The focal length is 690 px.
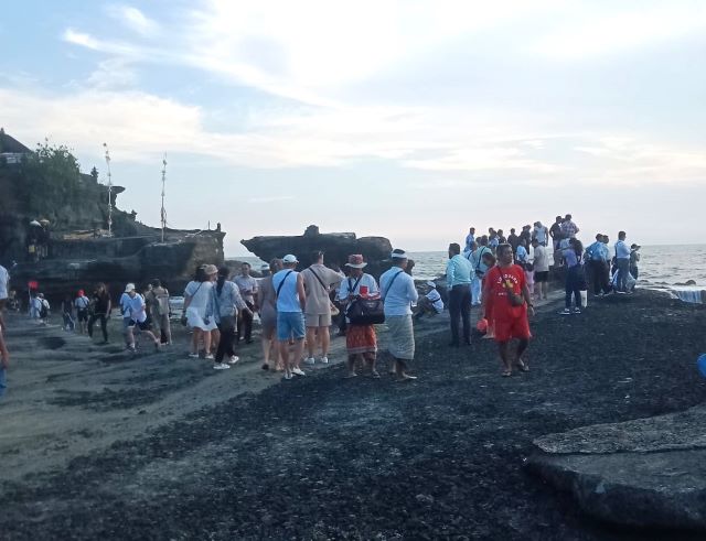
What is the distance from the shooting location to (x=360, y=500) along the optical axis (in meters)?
5.28

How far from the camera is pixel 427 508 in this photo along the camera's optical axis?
5082 mm

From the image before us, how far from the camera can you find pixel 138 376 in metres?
12.6

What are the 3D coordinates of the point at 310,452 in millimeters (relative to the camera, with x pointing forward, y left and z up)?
(6629, 408, -1749)

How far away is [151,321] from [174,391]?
8.73m

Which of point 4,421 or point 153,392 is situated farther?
point 153,392

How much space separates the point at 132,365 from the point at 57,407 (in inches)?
175

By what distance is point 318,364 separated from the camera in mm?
12898

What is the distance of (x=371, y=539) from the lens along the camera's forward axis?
15.3 feet

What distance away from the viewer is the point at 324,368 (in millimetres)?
12227

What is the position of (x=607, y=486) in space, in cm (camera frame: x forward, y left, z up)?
(453, -167, -142)

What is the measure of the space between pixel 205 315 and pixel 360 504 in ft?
28.9

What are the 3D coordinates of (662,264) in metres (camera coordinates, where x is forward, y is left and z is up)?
(76.25, -34.20, 0.61)

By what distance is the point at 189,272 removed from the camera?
4484cm

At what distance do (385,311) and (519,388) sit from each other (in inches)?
89.0

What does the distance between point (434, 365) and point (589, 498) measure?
7.00m

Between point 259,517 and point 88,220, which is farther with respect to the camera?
point 88,220

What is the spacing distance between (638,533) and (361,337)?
6561mm

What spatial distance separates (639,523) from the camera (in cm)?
435

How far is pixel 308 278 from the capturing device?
1208cm

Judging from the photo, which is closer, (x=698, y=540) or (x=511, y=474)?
(x=698, y=540)

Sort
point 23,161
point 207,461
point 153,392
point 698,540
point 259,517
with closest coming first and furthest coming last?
1. point 698,540
2. point 259,517
3. point 207,461
4. point 153,392
5. point 23,161

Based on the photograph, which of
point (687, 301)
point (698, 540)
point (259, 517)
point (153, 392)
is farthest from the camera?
point (687, 301)
